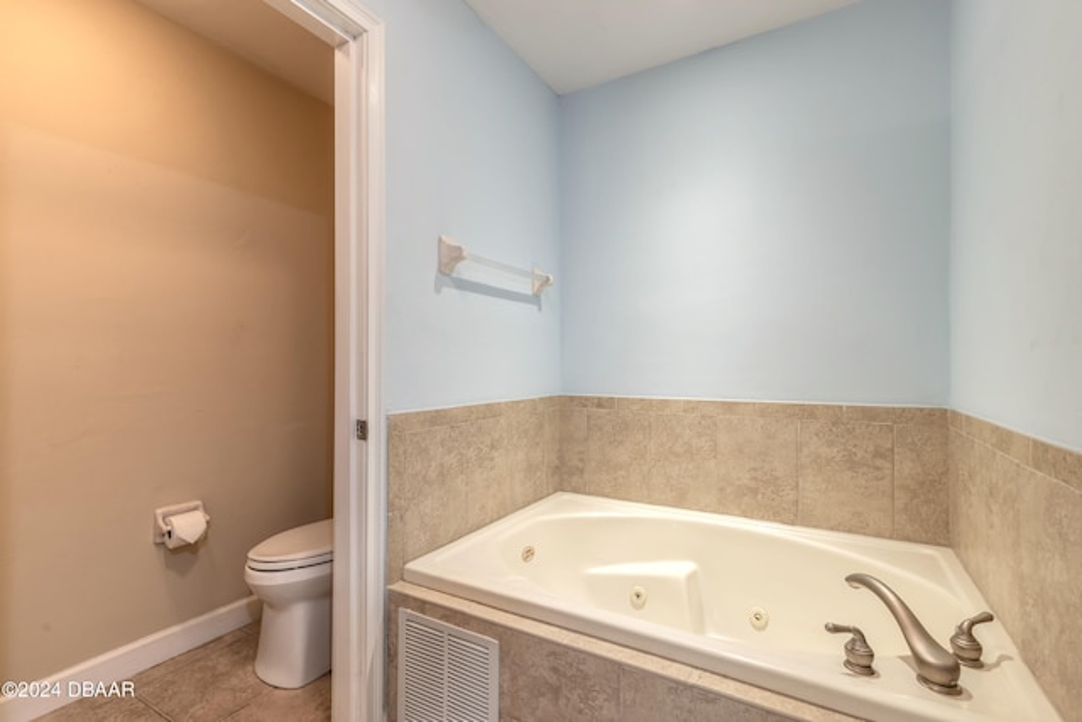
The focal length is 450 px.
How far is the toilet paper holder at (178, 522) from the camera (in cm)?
176.8
